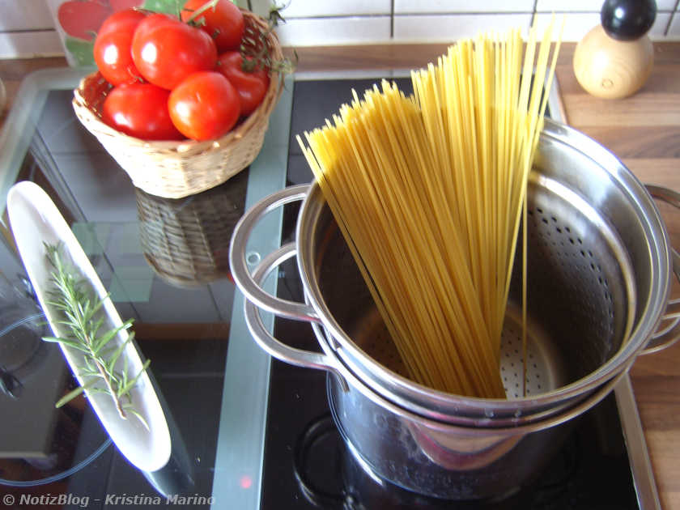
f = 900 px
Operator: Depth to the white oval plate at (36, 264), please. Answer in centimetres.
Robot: approx. 74.6 centimetres
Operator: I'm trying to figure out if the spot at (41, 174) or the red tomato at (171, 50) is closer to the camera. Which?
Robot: the red tomato at (171, 50)
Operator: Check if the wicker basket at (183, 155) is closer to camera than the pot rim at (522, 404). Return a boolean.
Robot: false
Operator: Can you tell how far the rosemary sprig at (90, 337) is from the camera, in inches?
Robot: approx. 27.0 inches
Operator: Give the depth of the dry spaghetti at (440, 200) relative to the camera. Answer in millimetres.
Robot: approx. 617 millimetres
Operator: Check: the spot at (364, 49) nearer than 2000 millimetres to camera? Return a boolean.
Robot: true
